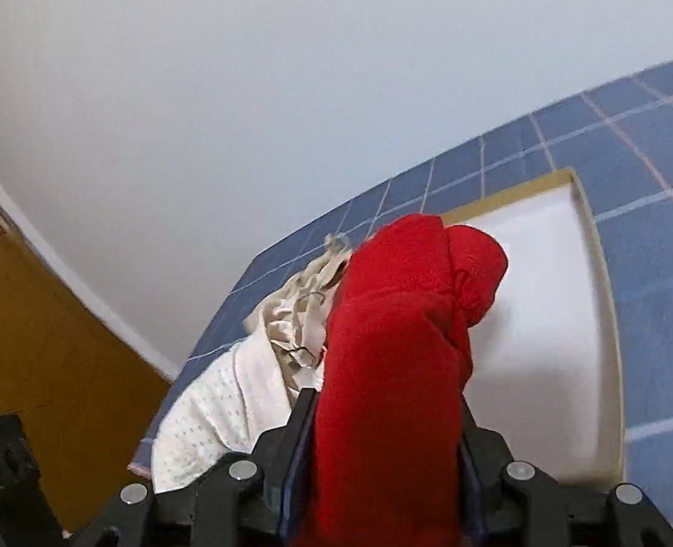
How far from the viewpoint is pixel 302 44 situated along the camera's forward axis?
507 millimetres

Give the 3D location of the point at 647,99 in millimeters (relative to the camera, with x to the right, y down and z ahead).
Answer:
(355, -219, 294)

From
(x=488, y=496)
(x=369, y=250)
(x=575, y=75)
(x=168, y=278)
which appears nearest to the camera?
(x=488, y=496)

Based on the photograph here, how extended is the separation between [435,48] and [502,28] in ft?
0.33

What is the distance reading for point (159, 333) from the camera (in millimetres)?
1347

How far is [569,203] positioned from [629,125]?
153 mm

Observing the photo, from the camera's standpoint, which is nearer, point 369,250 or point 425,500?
point 425,500

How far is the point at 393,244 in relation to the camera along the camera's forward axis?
0.410 ft

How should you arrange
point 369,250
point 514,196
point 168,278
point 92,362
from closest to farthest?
point 369,250
point 514,196
point 168,278
point 92,362

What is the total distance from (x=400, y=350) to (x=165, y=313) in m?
1.29

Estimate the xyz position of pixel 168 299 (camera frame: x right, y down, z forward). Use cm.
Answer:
(-55.4, 7.7, 114.7)

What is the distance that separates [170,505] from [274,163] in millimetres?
672

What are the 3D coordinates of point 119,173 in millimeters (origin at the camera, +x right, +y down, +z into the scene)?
(-556, -261, 821)

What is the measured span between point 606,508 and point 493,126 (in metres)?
0.56

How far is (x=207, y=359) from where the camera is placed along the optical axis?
1.902 ft

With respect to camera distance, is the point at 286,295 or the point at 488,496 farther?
the point at 286,295

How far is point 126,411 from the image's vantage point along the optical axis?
4.378 ft

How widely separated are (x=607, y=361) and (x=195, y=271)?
39.09 inches

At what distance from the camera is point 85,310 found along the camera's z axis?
133.8 cm

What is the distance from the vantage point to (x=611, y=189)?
0.25 metres

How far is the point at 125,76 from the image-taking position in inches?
24.25

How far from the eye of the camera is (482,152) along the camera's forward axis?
1.560 feet

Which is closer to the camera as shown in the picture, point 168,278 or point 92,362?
point 168,278
